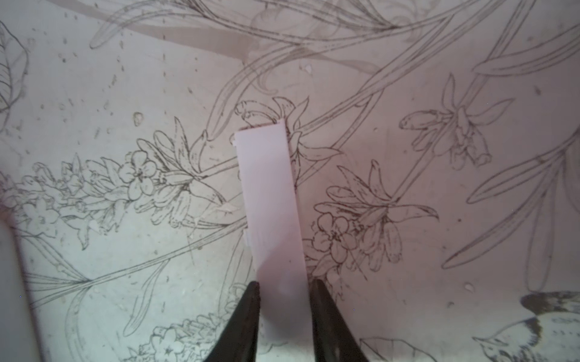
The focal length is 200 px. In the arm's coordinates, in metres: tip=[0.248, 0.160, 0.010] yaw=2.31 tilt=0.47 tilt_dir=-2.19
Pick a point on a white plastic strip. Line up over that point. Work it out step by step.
White plastic strip: at (275, 239)
Going straight down, the gripper lands at: (287, 289)
Gap right in the image ≈ -0.006 m
Gap up in the image ≈ 0.023 m
Image right, in the arm's axes = (cos(yaw), sin(yaw)) = (cos(2.31), sin(2.31)) = (-0.674, 0.739)
Image up, in the arm's axes = (-sin(yaw), cos(yaw)) = (-0.739, -0.674)
Move = gap right × image right + gap up × image up = -0.006 × (-0.674, 0.739) + 0.023 × (-0.739, -0.674) = (-0.013, -0.020) m
New position = tip + move = (0.248, 0.160) + (-0.013, -0.020) = (0.235, 0.140) m
Length of the move = √((-0.013)² + (-0.020)²) = 0.024 m
Lined up already (within 0.02 m)? 0.024 ≥ 0.02, so no
